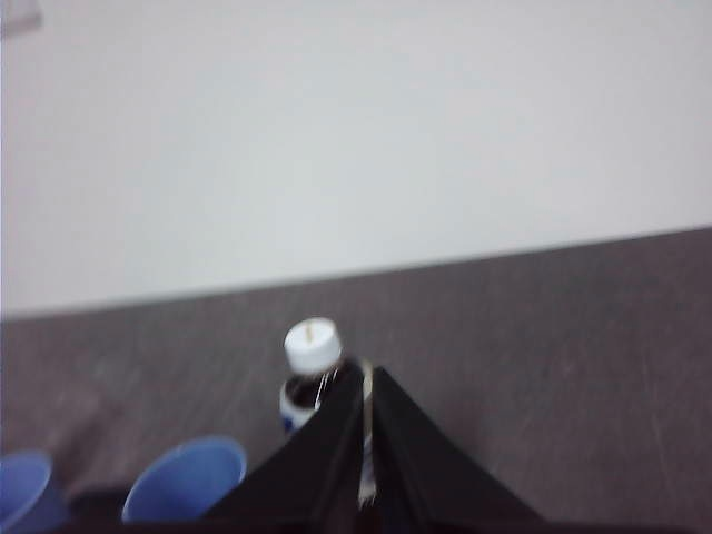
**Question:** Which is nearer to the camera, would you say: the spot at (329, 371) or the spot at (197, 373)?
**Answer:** spot at (329, 371)

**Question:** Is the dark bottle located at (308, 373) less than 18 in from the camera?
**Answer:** Yes.

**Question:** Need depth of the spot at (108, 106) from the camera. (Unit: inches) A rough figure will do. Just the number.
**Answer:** 28

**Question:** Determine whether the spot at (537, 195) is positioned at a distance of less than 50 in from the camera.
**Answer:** Yes.

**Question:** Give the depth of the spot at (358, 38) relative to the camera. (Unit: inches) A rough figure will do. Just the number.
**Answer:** 25

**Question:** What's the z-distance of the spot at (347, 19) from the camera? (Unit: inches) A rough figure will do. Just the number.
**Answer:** 25

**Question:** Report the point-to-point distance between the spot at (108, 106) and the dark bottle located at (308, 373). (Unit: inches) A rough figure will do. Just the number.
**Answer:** 24

